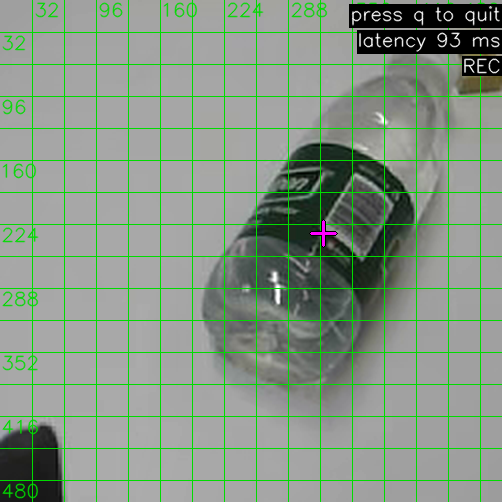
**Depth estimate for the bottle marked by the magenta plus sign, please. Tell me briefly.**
Its depth is about 0.356 m.

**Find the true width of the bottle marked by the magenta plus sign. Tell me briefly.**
Roughly 0.056 m.

